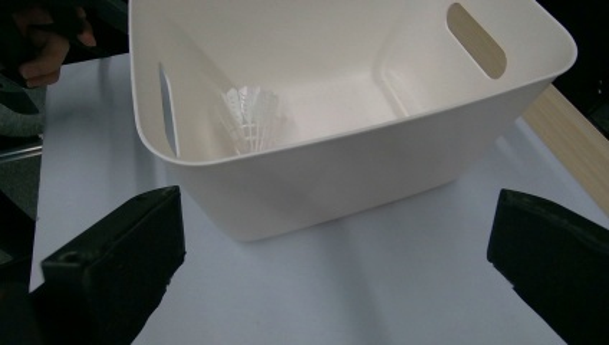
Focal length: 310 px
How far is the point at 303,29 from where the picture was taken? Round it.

About 12 inches.

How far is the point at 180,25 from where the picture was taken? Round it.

About 10 inches.

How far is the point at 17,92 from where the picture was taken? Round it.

About 7 inches.

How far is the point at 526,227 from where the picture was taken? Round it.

About 3 inches.

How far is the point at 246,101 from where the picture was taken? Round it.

About 12 inches.

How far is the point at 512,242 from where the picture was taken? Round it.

About 3 inches.

